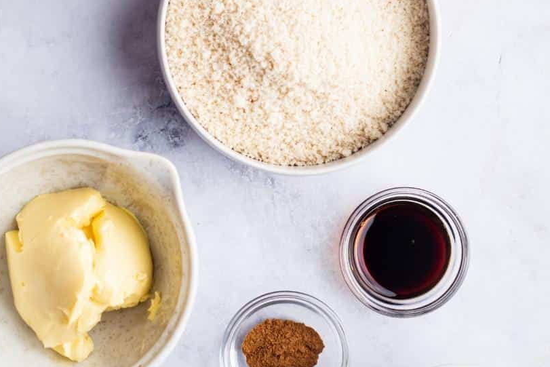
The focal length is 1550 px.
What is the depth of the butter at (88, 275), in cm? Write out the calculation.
Opposite edges: (78, 188), (78, 362)
Actual span ≈ 8.4 cm
Span in pixels = 362 - 188 = 174 px
Distance = focal length × actual span / span in pixels = 1550 × 8.4 / 174 = 74.8 cm
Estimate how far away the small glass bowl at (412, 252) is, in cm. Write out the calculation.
Opposite edges: (404, 187), (404, 317)
Actual span ≈ 6.7 cm
Span in pixels = 317 - 187 = 130 px
Distance = focal length × actual span / span in pixels = 1550 × 6.7 / 130 = 79.9 cm
